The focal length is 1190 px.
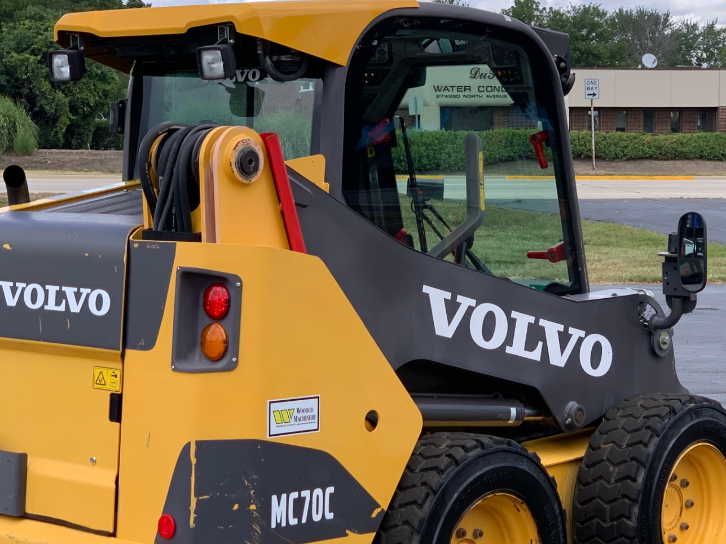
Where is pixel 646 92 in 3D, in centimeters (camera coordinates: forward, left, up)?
(5517, -1326, 838)

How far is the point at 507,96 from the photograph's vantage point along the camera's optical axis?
4.61m

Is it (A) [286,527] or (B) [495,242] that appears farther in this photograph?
(B) [495,242]

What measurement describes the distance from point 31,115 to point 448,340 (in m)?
36.6

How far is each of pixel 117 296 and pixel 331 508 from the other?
0.91 meters

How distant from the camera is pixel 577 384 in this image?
4625 mm

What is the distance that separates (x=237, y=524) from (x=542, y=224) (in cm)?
192

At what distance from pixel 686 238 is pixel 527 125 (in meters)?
0.79

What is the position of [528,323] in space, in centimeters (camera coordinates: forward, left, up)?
(441, -62, -19)

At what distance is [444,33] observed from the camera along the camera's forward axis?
4.34 meters

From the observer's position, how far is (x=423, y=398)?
4.18 m

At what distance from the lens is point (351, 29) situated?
3910 mm

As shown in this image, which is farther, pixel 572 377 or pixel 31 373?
pixel 572 377

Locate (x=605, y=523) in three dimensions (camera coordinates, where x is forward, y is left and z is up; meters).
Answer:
(4.50, -0.93, -0.97)

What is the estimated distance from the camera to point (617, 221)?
25095 millimetres

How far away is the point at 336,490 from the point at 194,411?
53cm

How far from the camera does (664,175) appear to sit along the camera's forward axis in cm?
4051

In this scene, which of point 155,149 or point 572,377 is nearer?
point 155,149

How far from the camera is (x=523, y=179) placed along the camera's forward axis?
185 inches

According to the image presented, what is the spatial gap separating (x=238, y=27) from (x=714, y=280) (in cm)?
1481

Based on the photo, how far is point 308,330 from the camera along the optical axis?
3524 millimetres
